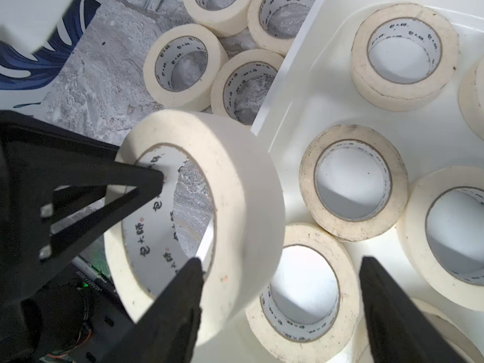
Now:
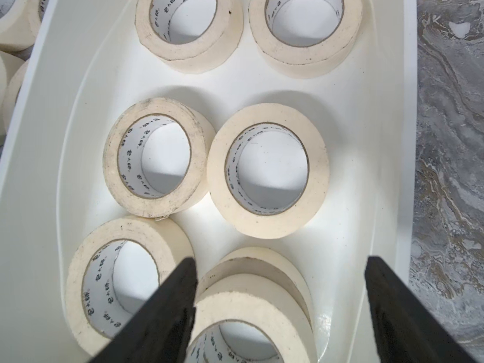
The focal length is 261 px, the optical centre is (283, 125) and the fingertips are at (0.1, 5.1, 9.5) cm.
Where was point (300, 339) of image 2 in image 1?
out of view
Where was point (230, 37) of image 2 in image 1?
[441, 90]
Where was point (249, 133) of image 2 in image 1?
[453, 191]
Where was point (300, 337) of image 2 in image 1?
out of view
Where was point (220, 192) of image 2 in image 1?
[418, 240]
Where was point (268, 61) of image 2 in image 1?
[471, 124]
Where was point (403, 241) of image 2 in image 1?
out of view
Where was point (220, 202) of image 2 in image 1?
[414, 250]
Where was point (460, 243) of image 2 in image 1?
out of view
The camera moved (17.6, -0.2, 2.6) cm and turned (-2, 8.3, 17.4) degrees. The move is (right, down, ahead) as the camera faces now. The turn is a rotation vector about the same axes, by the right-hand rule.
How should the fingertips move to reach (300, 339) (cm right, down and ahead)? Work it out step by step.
Match in image 1: out of view, so can't triangulate
Estimated depth: about 18.7 cm
Right of the camera: about 1.2 cm
Down from the camera: about 14.3 cm
Offset = (right, down, depth) - fingertips = (1.2, 14.3, 18.7) - (0.1, 5.1, 9.5) = (1.1, 9.2, 9.2) cm
Between the fingers? no
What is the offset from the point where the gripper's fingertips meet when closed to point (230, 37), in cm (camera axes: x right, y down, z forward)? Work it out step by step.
Match in image 1: (441, 90)
Lens distortion: small
Corrected for the turn = (441, 90) rotated by (2, -8.3, -17.4) degrees = (377, 46)
Parallax in x = 377 - 230 = 147 px
Pixels from centre = 377 - 283 = 94 px
Depth = (focal length * move right - pixels from centre * move ahead) / parallax = (261 * 17.6 - 94 * 2.6) / 147 = (4593.6 - 244.4) / 147 = 4349.2 / 147 = 29.6 cm
Right of the camera: about -6.0 cm
Down from the camera: about -9.2 cm
Offset = (right, down, depth) - fingertips = (-6.0, -9.2, 29.6) - (0.1, 5.1, 9.5) = (-6.1, -14.3, 20.1) cm
Between the fingers? no
